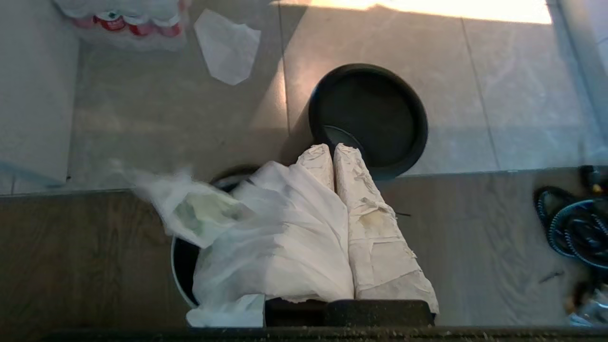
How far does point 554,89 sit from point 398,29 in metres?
0.581

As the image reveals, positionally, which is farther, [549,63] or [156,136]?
[549,63]

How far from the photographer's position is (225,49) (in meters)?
0.849

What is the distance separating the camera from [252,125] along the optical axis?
2.651 ft

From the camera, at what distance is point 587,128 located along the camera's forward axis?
100.8 centimetres

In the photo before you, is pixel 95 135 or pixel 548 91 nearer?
pixel 95 135

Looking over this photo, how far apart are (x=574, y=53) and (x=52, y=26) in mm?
1586

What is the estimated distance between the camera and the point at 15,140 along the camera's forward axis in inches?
21.54

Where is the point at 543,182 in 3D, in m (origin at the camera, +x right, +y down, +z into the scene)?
(0.729, 0.028, 0.921)

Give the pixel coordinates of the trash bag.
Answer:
(265,238)

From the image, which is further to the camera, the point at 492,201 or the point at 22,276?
the point at 492,201

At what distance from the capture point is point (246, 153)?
0.786m

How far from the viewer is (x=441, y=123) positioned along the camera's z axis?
36.05 inches

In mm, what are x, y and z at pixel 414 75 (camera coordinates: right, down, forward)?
(343, -301, 943)

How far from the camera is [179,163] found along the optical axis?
2.460 feet

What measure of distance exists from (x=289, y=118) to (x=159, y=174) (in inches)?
14.02

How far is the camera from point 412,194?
33.12 inches

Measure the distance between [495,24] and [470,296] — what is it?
3.018 ft
